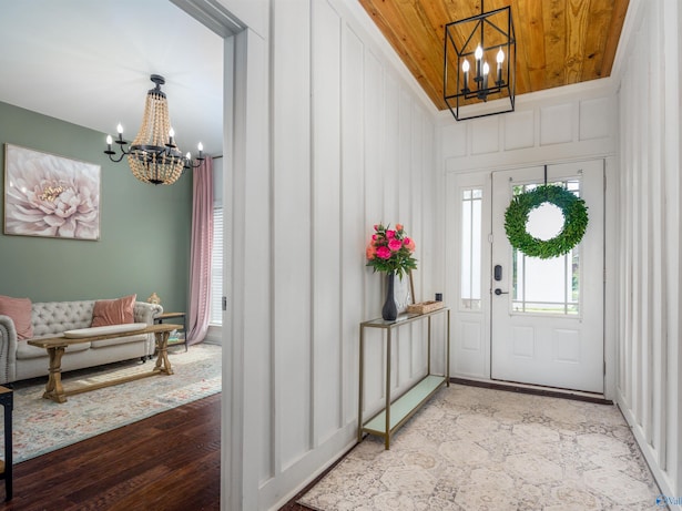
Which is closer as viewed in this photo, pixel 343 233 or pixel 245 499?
pixel 245 499

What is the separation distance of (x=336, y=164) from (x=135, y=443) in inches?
90.5

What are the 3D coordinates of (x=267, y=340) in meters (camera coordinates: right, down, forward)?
(-0.35, 0.41, 1.89)

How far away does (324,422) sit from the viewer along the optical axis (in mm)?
2316

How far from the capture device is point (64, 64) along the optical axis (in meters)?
3.50

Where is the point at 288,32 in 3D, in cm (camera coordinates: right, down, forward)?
(-27, -116, 206)

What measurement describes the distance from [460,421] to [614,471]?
101cm

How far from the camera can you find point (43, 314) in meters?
4.53

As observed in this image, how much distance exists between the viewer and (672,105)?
6.14 feet

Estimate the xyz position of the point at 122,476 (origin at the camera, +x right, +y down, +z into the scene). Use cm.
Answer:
(-125, 126, 227)

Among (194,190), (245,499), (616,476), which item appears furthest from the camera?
(194,190)

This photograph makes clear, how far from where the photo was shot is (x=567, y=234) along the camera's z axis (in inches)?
146

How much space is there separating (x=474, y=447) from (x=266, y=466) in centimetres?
142

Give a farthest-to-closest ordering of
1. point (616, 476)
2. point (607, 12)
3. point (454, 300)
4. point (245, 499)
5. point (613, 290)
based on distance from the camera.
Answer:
point (454, 300), point (613, 290), point (607, 12), point (616, 476), point (245, 499)

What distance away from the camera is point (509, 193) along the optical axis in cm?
409

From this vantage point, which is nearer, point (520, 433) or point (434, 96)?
point (520, 433)

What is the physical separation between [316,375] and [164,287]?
15.1ft

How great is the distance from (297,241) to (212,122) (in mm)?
3506

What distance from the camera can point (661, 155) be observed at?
2.07 m

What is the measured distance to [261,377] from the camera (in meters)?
1.84

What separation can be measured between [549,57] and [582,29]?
1.30 feet

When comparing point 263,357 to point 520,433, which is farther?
point 520,433

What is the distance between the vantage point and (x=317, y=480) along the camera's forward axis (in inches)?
85.7
